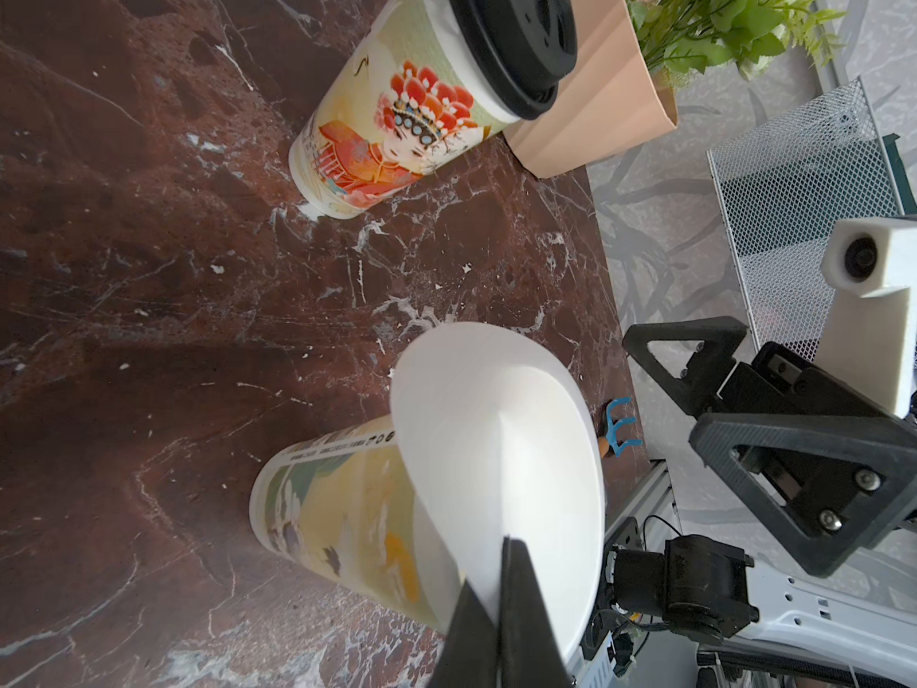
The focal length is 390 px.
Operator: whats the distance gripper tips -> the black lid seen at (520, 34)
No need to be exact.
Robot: approx. 19 centimetres
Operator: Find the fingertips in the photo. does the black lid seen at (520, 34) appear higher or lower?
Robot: higher
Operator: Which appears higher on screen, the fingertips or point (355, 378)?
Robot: point (355, 378)
